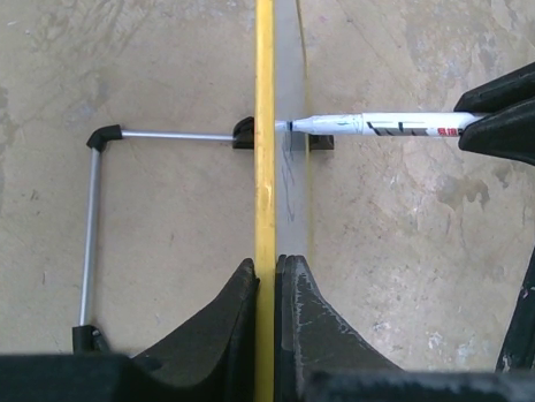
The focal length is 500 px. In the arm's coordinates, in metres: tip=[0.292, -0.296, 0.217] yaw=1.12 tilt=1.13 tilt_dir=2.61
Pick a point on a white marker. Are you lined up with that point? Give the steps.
White marker: at (433, 124)
Going straight down, the gripper lands at: (239, 299)
Error right in the image ≈ 0.068 m
Error up in the image ≈ 0.063 m
Image right, in the arm's axes = (cos(yaw), sin(yaw)) = (cos(1.12), sin(1.12)) = (0.436, 0.900)
Image up, in the arm's axes = (-sin(yaw), cos(yaw)) = (-0.900, 0.436)
Move = error right × image right + error up × image up = 0.068 × (0.436, 0.900) + 0.063 × (-0.900, 0.436) = (-0.027, 0.089) m
New position = tip + move = (0.292, -0.296) + (-0.027, 0.089) = (0.265, -0.207) m
Length of the move = √((-0.027)² + 0.089²) = 0.093 m
Lined up (within 0.02 m)? 0.093 ≥ 0.02, so no
